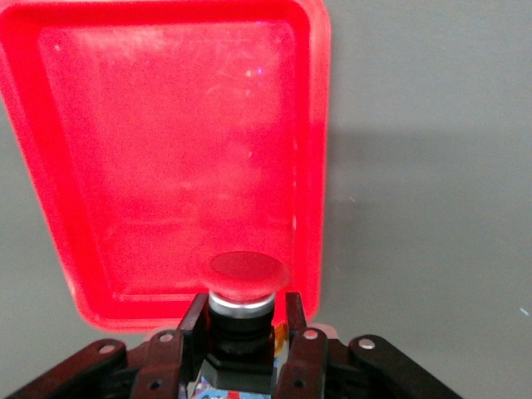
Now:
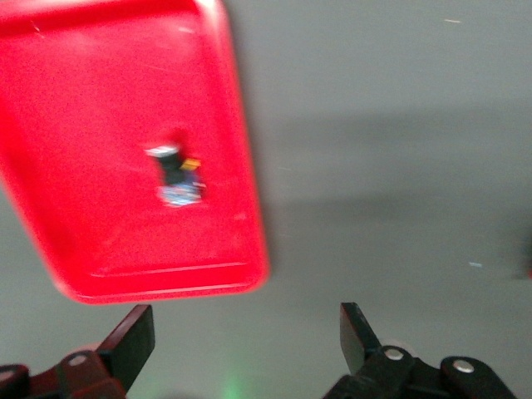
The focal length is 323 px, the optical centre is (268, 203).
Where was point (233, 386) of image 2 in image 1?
out of view
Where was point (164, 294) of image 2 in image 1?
hidden
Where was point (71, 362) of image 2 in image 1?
on the gripper
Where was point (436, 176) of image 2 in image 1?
[504, 221]
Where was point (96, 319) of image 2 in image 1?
hidden
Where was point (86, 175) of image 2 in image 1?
[128, 187]
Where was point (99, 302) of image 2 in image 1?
[121, 329]
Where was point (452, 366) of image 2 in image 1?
on the gripper
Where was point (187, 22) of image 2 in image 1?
[280, 33]
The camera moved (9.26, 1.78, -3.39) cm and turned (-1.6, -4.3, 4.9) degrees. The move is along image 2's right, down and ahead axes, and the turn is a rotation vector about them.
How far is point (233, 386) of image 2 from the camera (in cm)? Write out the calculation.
Match in image 1: out of view, so can't triangulate
Estimated depth: about 52.7 cm
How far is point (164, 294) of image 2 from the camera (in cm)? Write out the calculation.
Match in image 1: hidden, so can't triangulate
Estimated depth: about 40.8 cm
